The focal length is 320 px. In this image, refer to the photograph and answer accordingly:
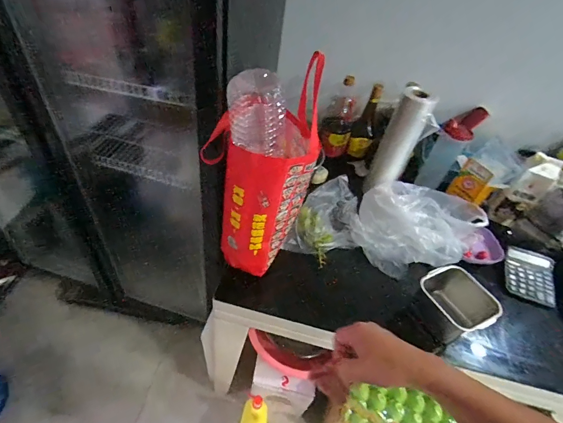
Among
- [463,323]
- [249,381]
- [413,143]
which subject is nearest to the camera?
[463,323]

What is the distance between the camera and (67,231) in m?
1.345

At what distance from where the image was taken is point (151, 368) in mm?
1410

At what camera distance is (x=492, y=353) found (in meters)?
0.805

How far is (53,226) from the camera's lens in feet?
4.294

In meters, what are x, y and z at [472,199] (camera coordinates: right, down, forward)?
(0.603, -0.040, 1.111)

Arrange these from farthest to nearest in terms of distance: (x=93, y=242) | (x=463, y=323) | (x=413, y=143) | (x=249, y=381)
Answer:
1. (x=93, y=242)
2. (x=249, y=381)
3. (x=413, y=143)
4. (x=463, y=323)

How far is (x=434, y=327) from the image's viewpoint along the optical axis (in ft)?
2.828

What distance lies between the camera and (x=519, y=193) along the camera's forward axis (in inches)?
40.59

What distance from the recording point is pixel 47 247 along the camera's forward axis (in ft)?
4.371

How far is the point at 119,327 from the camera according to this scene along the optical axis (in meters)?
1.451

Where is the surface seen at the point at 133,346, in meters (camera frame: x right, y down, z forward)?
(-0.695, 0.632, 1.443)

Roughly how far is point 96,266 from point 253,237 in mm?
1002

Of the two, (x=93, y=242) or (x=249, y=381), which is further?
(x=93, y=242)

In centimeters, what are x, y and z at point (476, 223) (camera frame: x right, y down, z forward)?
(54.3, 3.3, 98.1)

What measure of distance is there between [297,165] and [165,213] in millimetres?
830

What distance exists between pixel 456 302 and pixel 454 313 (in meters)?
0.029

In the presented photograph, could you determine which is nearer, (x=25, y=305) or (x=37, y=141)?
(x=37, y=141)

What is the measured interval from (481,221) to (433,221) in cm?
12.6

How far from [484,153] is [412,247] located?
405 mm

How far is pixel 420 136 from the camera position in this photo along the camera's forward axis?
0.955 m

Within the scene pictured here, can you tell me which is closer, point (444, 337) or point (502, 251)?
point (444, 337)

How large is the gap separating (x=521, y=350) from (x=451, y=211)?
380 mm
